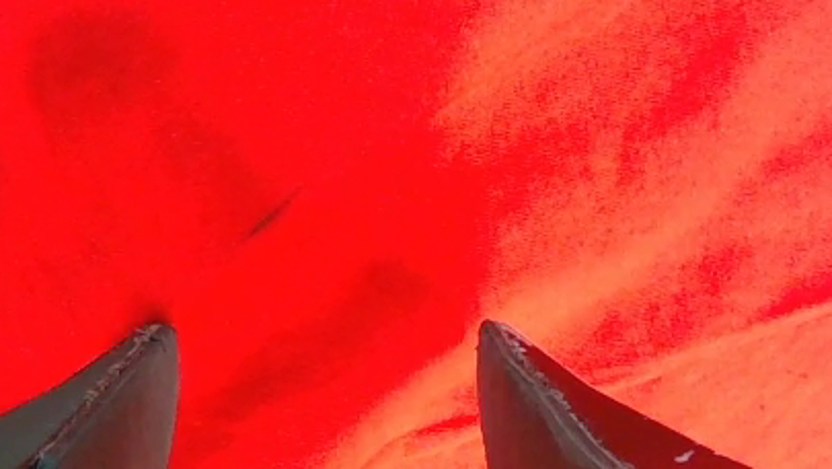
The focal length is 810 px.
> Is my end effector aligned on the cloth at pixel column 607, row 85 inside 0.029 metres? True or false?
False.
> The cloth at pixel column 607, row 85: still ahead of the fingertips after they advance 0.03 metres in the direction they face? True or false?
True.
